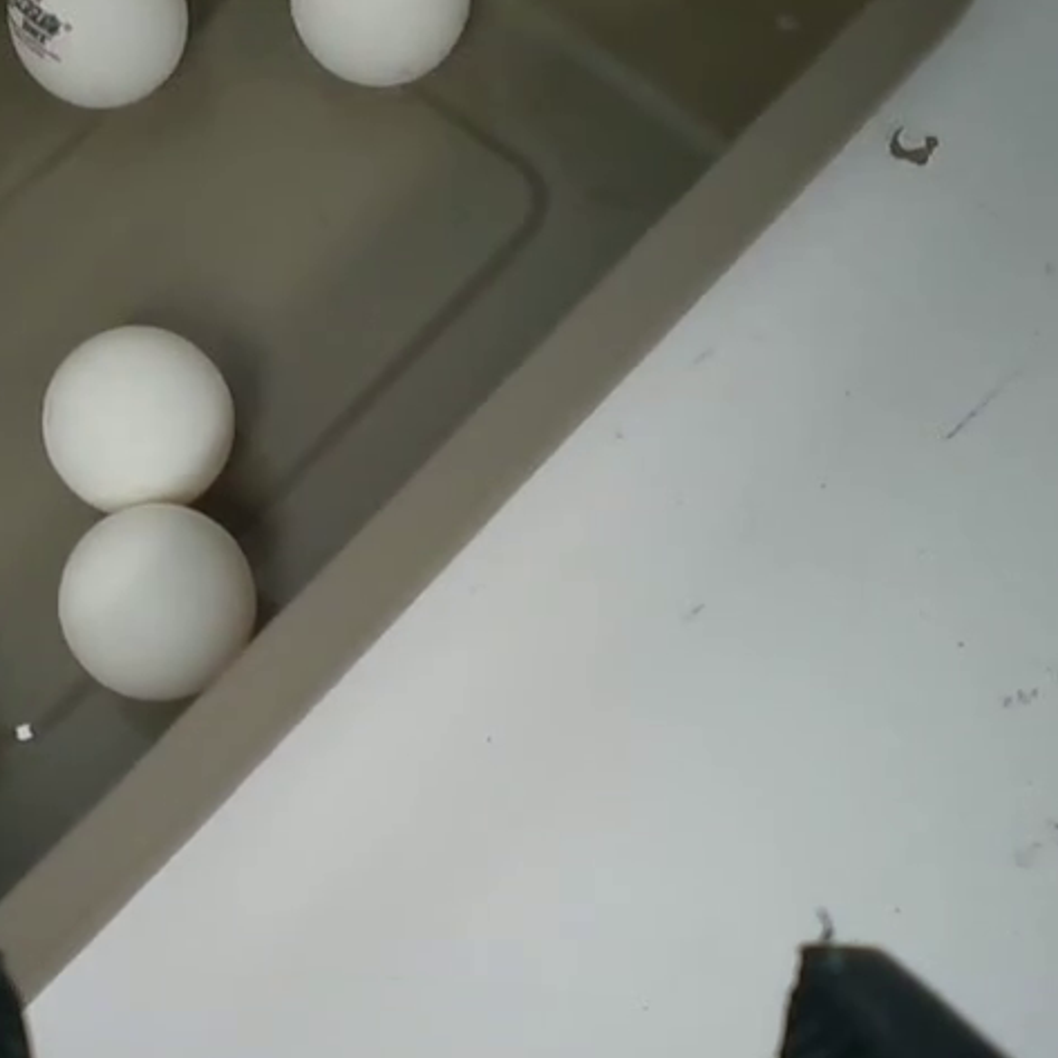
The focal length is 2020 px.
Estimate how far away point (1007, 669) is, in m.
0.422
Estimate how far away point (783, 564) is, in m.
0.435
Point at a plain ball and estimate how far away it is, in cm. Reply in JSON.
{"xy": [159, 582], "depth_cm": 40.1}
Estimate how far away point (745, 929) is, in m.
0.407
